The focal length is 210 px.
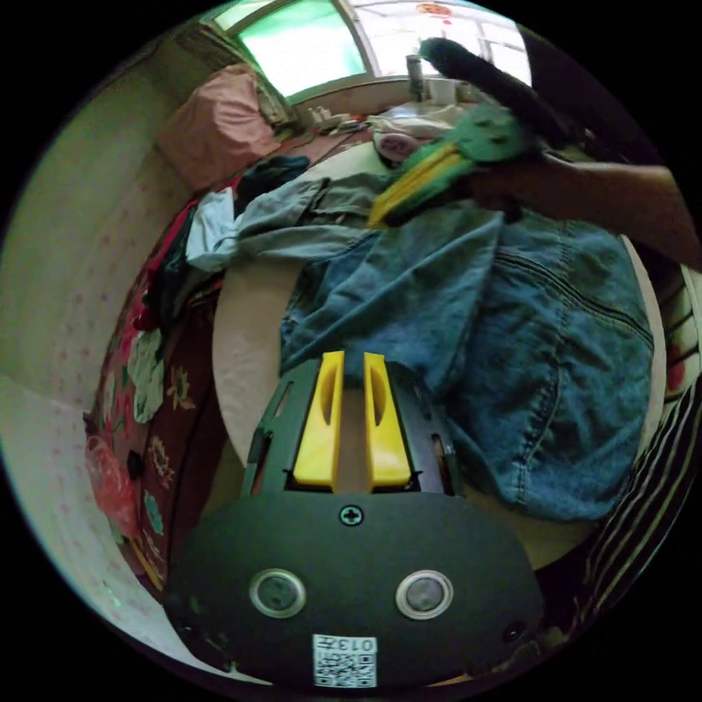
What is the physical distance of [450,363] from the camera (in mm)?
175

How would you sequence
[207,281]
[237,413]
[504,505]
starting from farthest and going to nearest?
[207,281]
[237,413]
[504,505]

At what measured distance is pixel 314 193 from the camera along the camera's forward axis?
12.18 inches

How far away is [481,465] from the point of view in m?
0.147

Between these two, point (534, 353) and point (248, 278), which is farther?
point (248, 278)

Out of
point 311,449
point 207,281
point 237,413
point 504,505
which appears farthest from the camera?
point 207,281

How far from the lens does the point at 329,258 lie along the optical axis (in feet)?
0.842

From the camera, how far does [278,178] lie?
47.4cm

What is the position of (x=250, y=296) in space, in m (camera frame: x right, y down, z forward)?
(-0.189, -0.110, 0.337)

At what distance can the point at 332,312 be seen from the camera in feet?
0.753

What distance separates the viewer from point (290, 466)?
0.204 feet

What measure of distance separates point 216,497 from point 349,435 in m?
0.701

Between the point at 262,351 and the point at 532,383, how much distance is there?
1.133ft

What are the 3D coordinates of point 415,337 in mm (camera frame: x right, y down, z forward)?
(63, -20, 201)

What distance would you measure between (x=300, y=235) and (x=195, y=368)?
0.407 metres

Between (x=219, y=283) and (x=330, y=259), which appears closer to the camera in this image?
(x=330, y=259)

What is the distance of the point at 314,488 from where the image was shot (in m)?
0.060

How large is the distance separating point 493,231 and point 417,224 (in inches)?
4.11

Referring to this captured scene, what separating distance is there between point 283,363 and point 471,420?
215 millimetres

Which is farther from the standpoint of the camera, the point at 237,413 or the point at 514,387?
the point at 237,413

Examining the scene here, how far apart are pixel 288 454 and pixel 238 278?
416 millimetres

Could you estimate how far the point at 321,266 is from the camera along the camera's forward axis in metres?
0.257

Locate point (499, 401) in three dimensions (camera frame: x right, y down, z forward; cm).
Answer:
(14.0, 4.2, 16.6)
